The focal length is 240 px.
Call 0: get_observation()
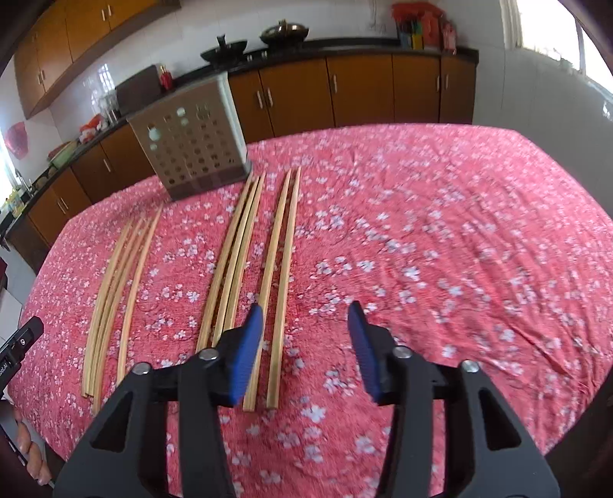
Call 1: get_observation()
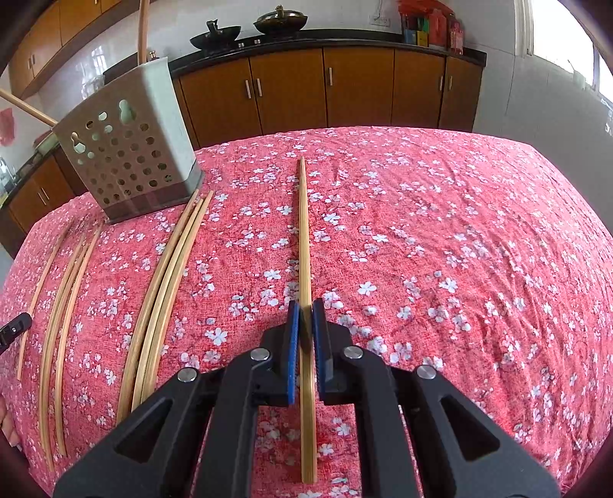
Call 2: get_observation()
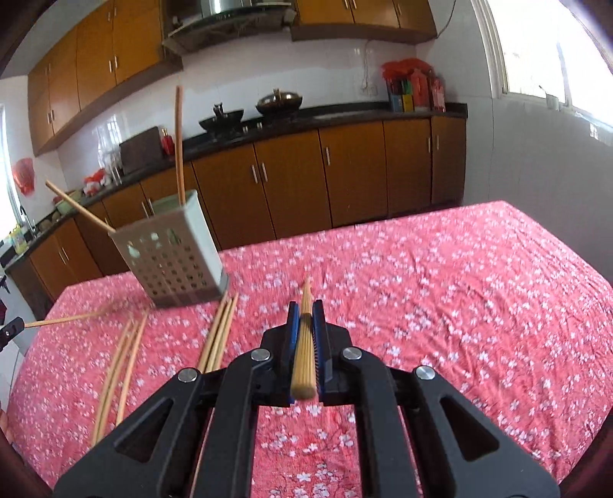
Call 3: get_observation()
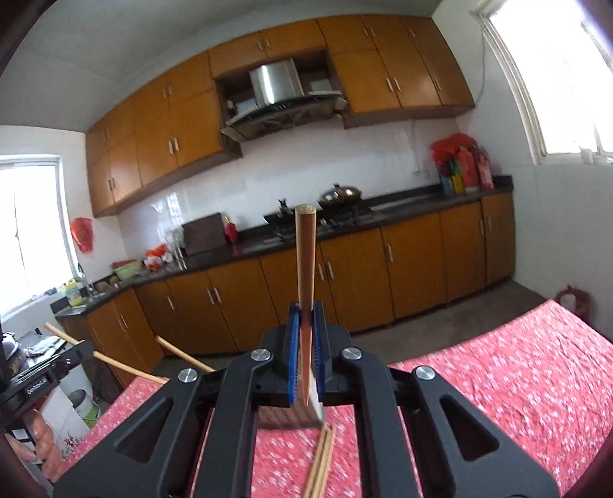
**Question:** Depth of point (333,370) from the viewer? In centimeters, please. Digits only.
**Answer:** 7.2

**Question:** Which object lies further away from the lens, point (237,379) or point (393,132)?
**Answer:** point (393,132)

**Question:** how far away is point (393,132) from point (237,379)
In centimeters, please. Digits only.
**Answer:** 212.8

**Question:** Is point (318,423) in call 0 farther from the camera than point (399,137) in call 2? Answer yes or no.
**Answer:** No

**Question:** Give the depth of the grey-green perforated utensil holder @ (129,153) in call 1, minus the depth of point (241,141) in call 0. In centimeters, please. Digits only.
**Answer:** -11.8

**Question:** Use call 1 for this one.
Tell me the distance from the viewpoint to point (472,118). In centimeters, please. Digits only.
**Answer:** 124.0

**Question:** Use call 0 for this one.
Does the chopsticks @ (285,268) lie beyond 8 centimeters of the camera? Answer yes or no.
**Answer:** Yes

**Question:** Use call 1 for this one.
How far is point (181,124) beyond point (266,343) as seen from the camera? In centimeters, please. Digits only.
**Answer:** 9.9

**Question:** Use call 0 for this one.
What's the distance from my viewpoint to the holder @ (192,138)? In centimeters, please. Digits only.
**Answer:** 24.2

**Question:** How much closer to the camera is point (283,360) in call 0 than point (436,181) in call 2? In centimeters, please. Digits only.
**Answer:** 137.7

